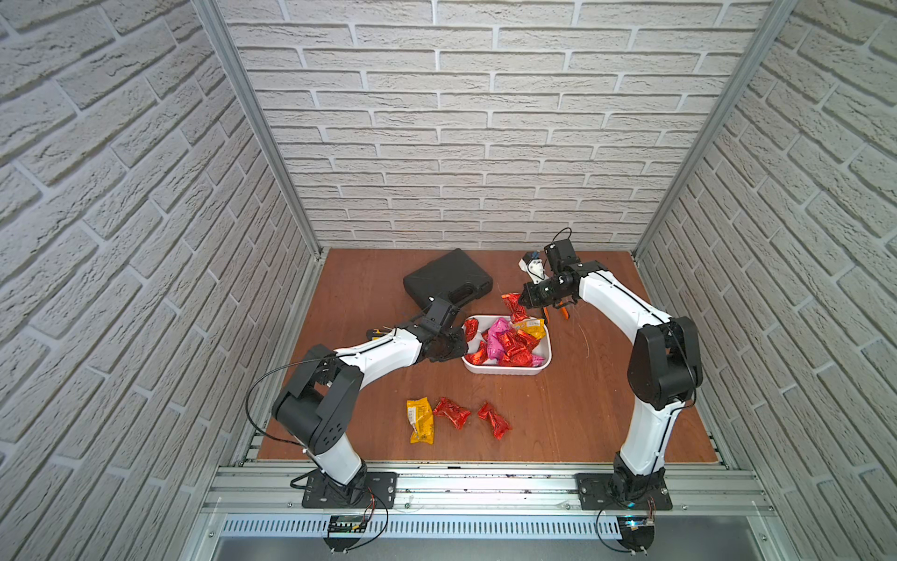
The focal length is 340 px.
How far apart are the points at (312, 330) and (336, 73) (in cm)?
69.8
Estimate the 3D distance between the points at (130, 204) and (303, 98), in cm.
48.4
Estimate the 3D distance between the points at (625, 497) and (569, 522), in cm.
13.8
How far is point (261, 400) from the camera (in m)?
0.932
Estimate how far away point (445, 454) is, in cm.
80.6
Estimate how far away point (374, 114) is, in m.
0.894
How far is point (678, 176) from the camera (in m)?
1.010
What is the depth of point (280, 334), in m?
1.052
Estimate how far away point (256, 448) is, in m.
0.827
